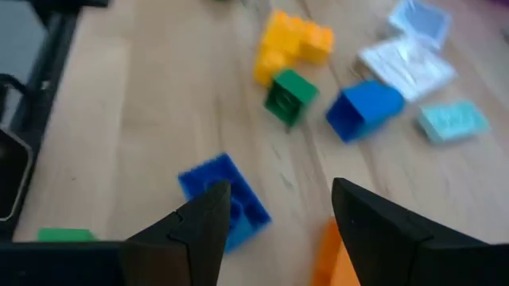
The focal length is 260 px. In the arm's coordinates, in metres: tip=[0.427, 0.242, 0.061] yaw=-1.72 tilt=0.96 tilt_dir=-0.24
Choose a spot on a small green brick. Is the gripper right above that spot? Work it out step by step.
Small green brick: pixel (292, 92)
Going straight down, the gripper lands at: (267, 215)
Error right in the picture ≈ 0.018 m
Error up in the picture ≈ 0.086 m
Picture right, in the arm's axes = (cos(yaw), sin(yaw)) = (cos(-1.72), sin(-1.72)) = (-0.149, -0.989)
Picture up, in the arm's axes = (-sin(yaw), cos(yaw)) = (0.989, -0.149)
Move = error right · picture right + error up · picture up = 0.018 · (-0.149, -0.989) + 0.086 · (0.989, -0.149) = (0.082, -0.031) m
New position = tip + move = (0.427, 0.242) + (0.082, -0.031) = (0.509, 0.211) m
Length of the move = √(0.082² + (-0.031)²) = 0.088 m
Lined up (within 0.02 m)? 0.088 ≥ 0.02, so no
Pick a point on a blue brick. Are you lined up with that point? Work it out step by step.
Blue brick: pixel (370, 102)
Going straight down, the gripper lands at: (267, 215)
Error right in the picture ≈ 0.078 m
Error up in the picture ≈ 0.086 m
Picture right, in the arm's axes = (cos(yaw), sin(yaw)) = (cos(-1.72), sin(-1.72)) = (-0.149, -0.989)
Picture up, in the arm's axes = (-sin(yaw), cos(yaw)) = (0.989, -0.149)
Move = error right · picture right + error up · picture up = 0.078 · (-0.149, -0.989) + 0.086 · (0.989, -0.149) = (0.073, -0.090) m
New position = tip + move = (0.427, 0.242) + (0.073, -0.090) = (0.500, 0.152) m
Length of the move = √(0.073² + (-0.090)²) = 0.116 m
Lined up (within 0.02 m)? 0.116 ≥ 0.02, so no
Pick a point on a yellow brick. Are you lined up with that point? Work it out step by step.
Yellow brick: pixel (316, 44)
Going straight down, the gripper lands at: (267, 215)
Error right in the picture ≈ 0.049 m
Error up in the picture ≈ 0.162 m
Picture right, in the arm's axes = (cos(yaw), sin(yaw)) = (cos(-1.72), sin(-1.72)) = (-0.149, -0.989)
Picture up, in the arm's axes = (-sin(yaw), cos(yaw)) = (0.989, -0.149)
Move = error right · picture right + error up · picture up = 0.049 · (-0.149, -0.989) + 0.162 · (0.989, -0.149) = (0.153, -0.073) m
New position = tip + move = (0.427, 0.242) + (0.153, -0.073) = (0.580, 0.169) m
Length of the move = √(0.153² + (-0.073)²) = 0.170 m
Lined up (within 0.02 m)? 0.170 ≥ 0.02, so no
